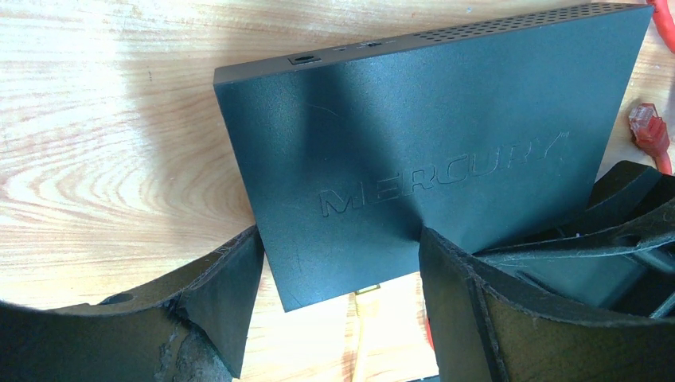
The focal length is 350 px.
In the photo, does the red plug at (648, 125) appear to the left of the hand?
No
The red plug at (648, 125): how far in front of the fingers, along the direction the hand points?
67 millimetres
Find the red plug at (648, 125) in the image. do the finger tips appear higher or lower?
Lower
